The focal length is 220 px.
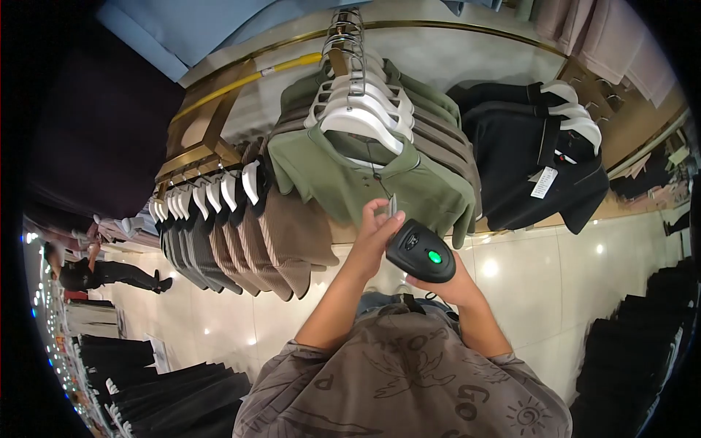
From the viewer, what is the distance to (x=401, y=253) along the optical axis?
0.274 metres

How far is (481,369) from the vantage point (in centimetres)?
22.6

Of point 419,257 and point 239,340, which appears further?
point 239,340

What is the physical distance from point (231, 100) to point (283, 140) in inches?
6.11

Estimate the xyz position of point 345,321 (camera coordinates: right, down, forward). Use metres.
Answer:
(-0.038, 0.164, 0.358)

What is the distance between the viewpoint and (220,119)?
1.076ft

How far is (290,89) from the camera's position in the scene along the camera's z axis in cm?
46.6

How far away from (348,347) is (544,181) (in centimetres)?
58.5

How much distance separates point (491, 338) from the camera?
0.306 m

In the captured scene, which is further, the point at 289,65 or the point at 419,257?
the point at 289,65

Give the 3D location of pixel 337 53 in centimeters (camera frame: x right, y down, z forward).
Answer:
(-3.1, -17.7, 17.8)

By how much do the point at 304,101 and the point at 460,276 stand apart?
0.469 m

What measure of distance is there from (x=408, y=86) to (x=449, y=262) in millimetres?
355

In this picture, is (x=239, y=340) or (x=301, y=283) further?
(x=239, y=340)

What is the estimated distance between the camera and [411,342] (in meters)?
0.339

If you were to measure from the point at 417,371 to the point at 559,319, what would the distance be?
190.0 cm

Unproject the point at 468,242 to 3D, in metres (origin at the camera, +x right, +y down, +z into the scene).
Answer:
(0.694, 0.109, 1.426)

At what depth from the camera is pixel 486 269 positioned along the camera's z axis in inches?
55.96

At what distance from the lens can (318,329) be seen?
1.132ft

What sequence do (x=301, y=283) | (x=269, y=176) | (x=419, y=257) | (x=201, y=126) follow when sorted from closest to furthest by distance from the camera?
(x=419, y=257), (x=201, y=126), (x=269, y=176), (x=301, y=283)

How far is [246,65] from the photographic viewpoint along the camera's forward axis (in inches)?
15.37

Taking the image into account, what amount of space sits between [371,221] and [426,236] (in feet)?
0.383

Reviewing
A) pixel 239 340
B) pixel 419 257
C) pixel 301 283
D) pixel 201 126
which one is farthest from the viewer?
pixel 239 340
